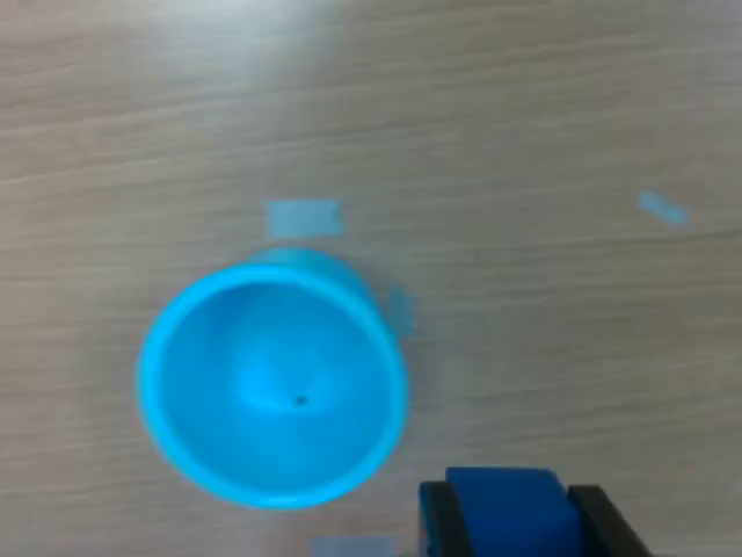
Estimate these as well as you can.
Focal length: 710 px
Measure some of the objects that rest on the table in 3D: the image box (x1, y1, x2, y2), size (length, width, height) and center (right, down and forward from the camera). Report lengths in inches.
1. light blue cup: [138, 247, 408, 508]; [3.8, 3.6, 3.1]; [-1.4, 1.2, 11.7] in

